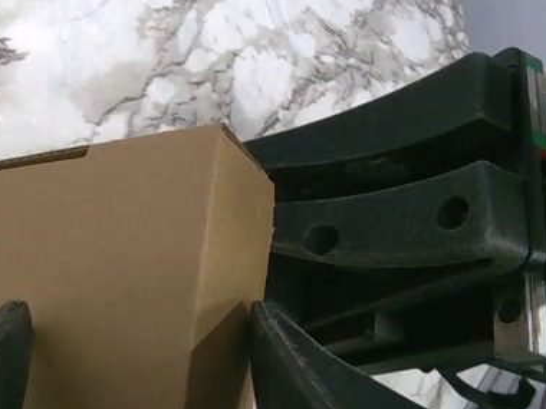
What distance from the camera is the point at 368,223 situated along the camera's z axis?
0.16 meters

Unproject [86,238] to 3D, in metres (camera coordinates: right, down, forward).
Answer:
(-0.046, 0.008, 0.148)

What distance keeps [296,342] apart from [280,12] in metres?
0.34

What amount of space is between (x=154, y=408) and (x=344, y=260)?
0.06 m

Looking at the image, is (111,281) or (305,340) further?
(111,281)

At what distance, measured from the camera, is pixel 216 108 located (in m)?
0.36

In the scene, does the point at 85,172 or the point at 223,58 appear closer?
the point at 85,172

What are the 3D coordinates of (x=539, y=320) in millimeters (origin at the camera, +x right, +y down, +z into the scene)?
(58, 26, 148)

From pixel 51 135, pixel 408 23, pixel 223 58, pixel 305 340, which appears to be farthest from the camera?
pixel 408 23

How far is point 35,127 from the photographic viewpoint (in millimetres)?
258

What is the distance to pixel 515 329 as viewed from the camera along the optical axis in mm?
146

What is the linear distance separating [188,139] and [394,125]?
5.3cm

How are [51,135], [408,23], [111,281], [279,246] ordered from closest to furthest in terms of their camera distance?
1. [111,281]
2. [279,246]
3. [51,135]
4. [408,23]

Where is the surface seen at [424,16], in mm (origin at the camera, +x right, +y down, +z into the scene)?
(137, -174, 617)

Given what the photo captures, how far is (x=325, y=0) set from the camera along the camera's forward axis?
18.56 inches

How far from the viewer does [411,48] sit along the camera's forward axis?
1.923 feet

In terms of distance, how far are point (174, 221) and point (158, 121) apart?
0.615 feet

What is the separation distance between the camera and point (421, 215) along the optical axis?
0.15 meters

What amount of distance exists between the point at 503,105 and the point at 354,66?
13.65 inches

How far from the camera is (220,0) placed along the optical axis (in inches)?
14.67

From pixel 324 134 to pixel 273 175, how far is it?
1.8 centimetres

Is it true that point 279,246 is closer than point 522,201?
No

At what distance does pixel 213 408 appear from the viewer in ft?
0.43
